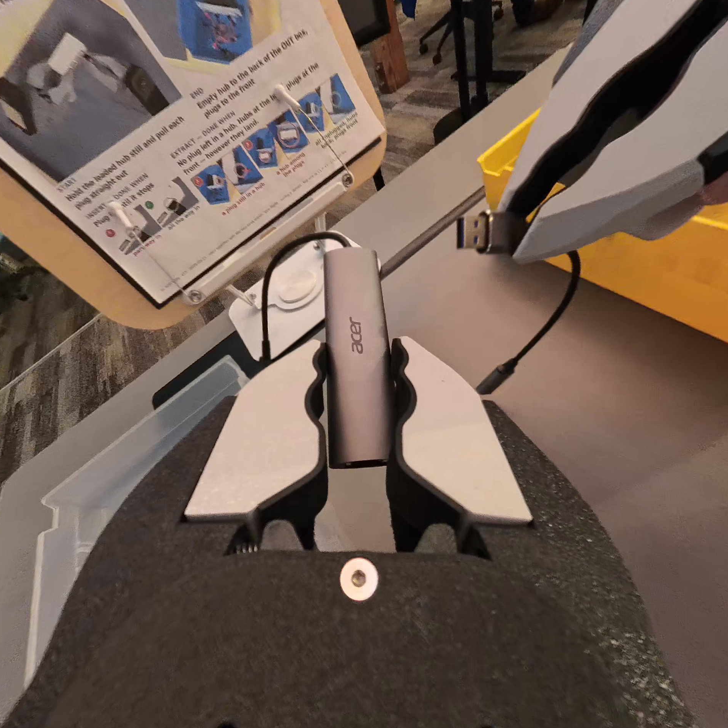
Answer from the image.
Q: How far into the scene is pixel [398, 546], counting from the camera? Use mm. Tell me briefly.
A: Looks like 258 millimeters.
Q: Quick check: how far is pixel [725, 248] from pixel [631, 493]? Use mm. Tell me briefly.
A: Roughly 176 millimeters.
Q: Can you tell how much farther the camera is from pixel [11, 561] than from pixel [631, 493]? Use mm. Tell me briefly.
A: Estimated 166 millimeters.
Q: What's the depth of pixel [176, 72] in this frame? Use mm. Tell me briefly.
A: It's 246 millimeters away.
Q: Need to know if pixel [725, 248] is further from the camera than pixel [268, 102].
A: No
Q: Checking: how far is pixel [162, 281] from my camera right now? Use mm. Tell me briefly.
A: Estimated at 291 millimeters.
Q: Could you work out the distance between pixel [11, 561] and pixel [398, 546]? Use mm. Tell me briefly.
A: 506 millimeters or so.
